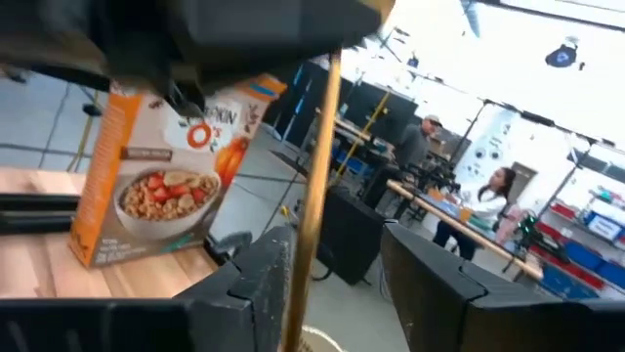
Tell me which of the spot at <35, 259> and the spot at <67, 162> is more distant from the lens. -> the spot at <67, 162>
Check which of the spot at <449, 48> and the spot at <253, 227> is farther from the camera. -> the spot at <449, 48>
need distance the spot at <607, 235> to the spot at <67, 162> -> roughly 5.02 metres
Range to the spot at <461, 121>? -> roughly 3.94 metres
Say the depth of the spot at <618, 135>. -> roughly 3.32 metres
Find the distance between the spot at <607, 235> and the camera. -> roughly 3.39 metres
Please determine how far apart the spot at <618, 135> and the spot at <461, 121> are. -> roughly 1.52 metres
